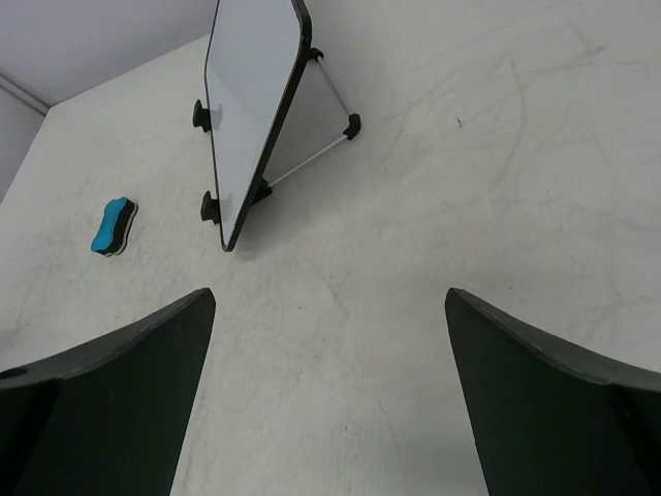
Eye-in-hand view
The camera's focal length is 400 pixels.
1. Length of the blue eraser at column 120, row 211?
about 0.074 m
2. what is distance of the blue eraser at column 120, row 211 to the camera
about 0.484 m
